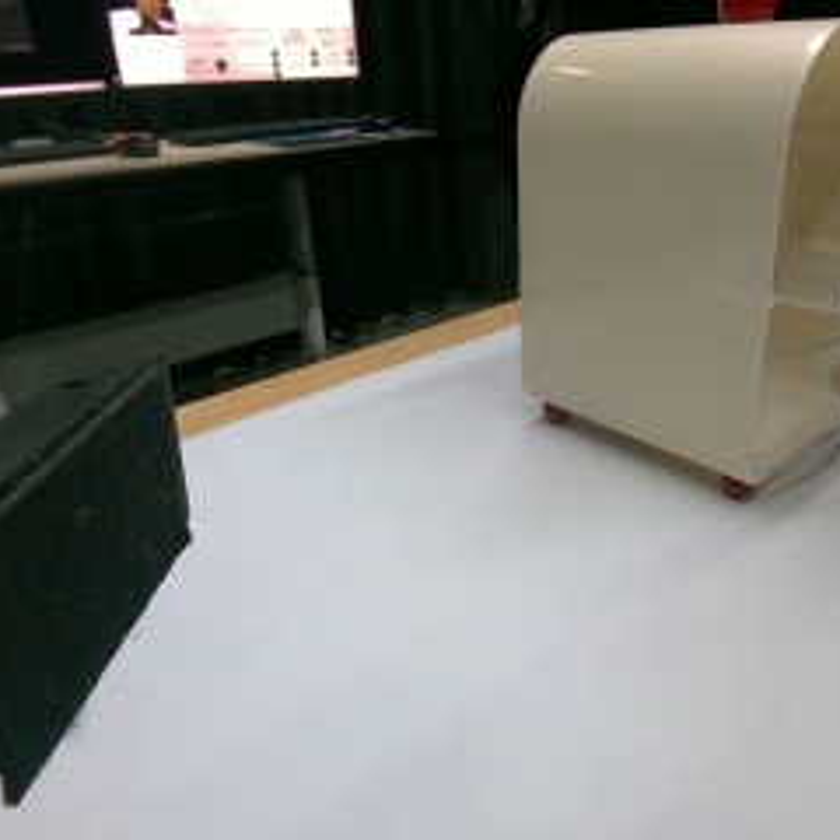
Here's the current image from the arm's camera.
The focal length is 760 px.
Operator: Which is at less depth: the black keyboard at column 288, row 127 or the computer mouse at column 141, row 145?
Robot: computer mouse
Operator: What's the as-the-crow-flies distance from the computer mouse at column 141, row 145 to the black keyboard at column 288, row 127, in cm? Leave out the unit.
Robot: 39.7
